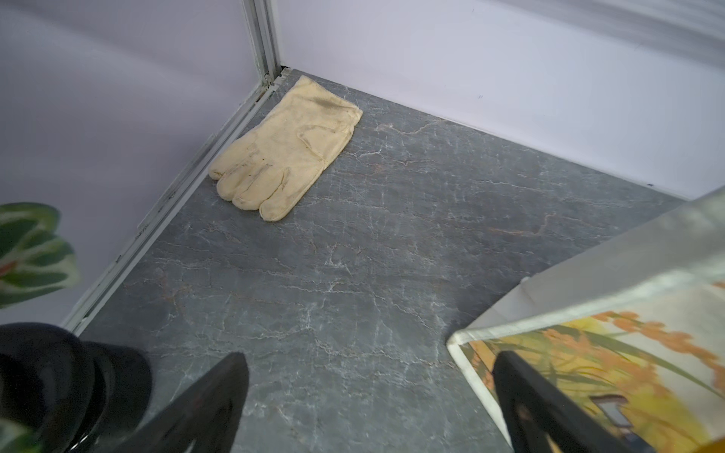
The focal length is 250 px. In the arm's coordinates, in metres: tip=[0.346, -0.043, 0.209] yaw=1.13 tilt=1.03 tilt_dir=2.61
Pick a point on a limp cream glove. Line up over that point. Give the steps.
Limp cream glove: pixel (286, 156)
Spot straight below the gripper: (338, 382)
Offset right in the image ≈ -0.090 m
Offset up in the image ≈ 0.270 m
Image right, in the arm's axes = (cos(yaw), sin(yaw)) = (cos(1.13), sin(1.13)) = (0.427, 0.904)
Image up, in the arm's axes = (-sin(yaw), cos(yaw)) = (-0.904, 0.427)
Move = offset right · image right + offset up · image up = -0.090 · (0.427, 0.904) + 0.270 · (-0.904, 0.427) = (-0.283, 0.034) m
New position = tip + move = (0.346, -0.043) + (-0.283, 0.034) = (0.063, -0.009) m
Distance to move = √((-0.283)² + 0.034²) = 0.285 m
Lined up before the move (within 0.02 m)? 0.285 ≥ 0.02, so no
